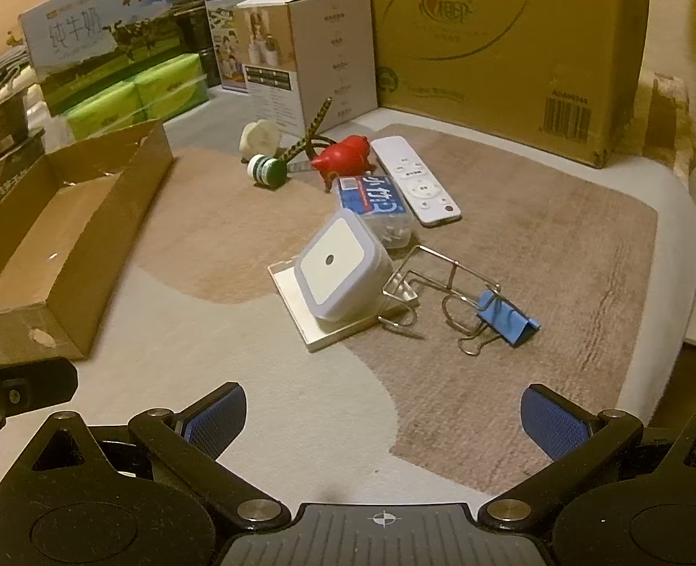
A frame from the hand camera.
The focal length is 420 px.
Comparing the surface at (225, 37) with the surface at (118, 353), the object at greater depth is the surface at (225, 37).
The surface at (366, 62) and the surface at (225, 37) sit about 310 millimeters from each other.
In camera coordinates, the surface at (330, 96) has a depth of 510 millimeters.
